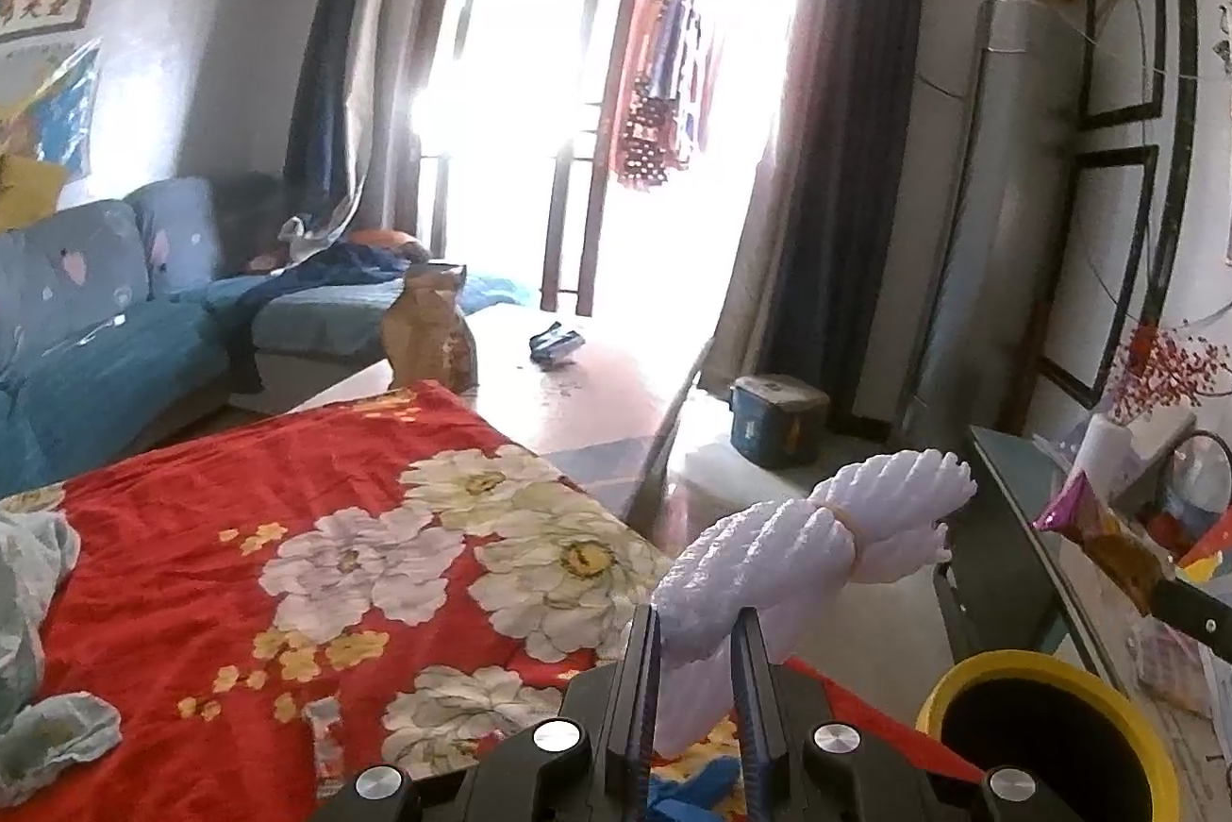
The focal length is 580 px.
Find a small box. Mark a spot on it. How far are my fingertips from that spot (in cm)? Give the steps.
Where the fingertips would meet: pixel (695, 633), depth ≈ 13.1 cm
Small box: pixel (775, 411), depth ≈ 186.2 cm
Forward = object depth − fingertip depth = 186.2 − 13.1 = 173.1 cm
Right of the fingertips ≈ 25.7 cm
Down from the fingertips ≈ -26.7 cm
Straight-line distance = √(forward² + right² + down²) = √(173.1² + 25.7² + (-26.7)²) = 177.0 cm
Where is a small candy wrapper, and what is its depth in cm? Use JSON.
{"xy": [1074, 512], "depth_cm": 21.3}
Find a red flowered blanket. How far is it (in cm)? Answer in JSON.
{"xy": [382, 555], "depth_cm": 39.0}
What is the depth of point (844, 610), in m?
1.350
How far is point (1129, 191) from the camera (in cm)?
115.5
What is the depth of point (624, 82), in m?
2.113
